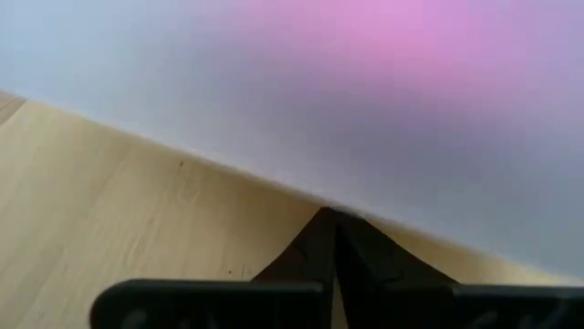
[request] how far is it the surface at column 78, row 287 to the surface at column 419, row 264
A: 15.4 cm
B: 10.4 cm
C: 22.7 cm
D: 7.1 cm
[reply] B
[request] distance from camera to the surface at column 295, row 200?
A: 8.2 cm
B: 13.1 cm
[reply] B
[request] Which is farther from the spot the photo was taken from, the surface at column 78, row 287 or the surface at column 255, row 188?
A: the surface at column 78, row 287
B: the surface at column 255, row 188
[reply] B
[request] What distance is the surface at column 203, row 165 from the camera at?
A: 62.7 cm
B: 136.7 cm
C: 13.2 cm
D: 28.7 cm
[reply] C
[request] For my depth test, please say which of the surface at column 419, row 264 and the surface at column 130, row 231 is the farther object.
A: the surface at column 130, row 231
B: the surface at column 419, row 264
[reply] A
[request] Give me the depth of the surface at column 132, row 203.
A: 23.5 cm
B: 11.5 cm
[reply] B
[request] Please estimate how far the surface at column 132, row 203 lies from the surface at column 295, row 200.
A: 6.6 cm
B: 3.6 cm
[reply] A
